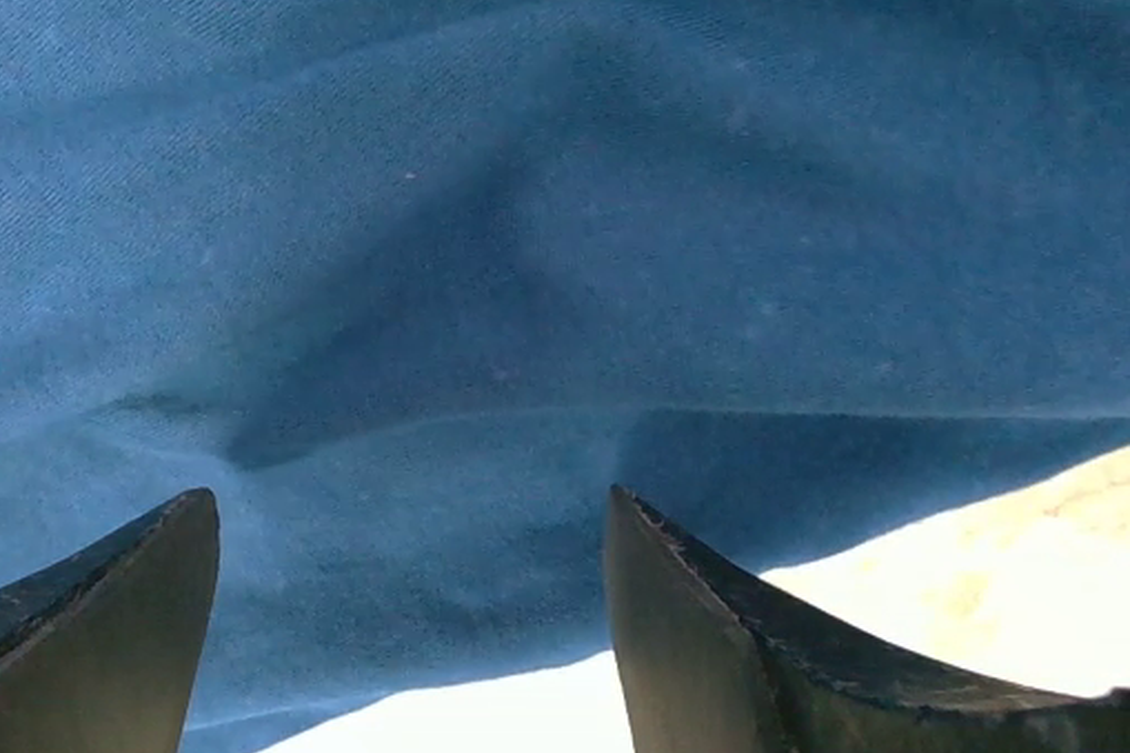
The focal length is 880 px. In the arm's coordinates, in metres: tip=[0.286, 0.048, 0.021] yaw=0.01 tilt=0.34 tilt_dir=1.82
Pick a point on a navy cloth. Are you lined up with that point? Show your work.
Navy cloth: pixel (407, 212)
Where the gripper would land: (409, 500)
Offset right in the picture: about 0.001 m
Offset up in the picture: about 0.051 m
Picture right, in the arm's axes = (cos(yaw), sin(yaw)) = (cos(0.01), sin(0.01)) = (1.000, 0.010)
Picture up, in the arm's axes = (-sin(yaw), cos(yaw)) = (-0.010, 1.000)
Move = offset right * picture right + offset up * picture up = 0.001 * (1.000, 0.010) + 0.051 * (-0.010, 1.000) = (0.000, 0.051) m
New position = tip + move = (0.286, 0.048) + (0.000, 0.051) = (0.286, 0.099) m
Distance to move = sqrt(0.000^2 + 0.051^2) = 0.051 m
Lined up (within 0.02 m)? 0.051 >= 0.02, so no
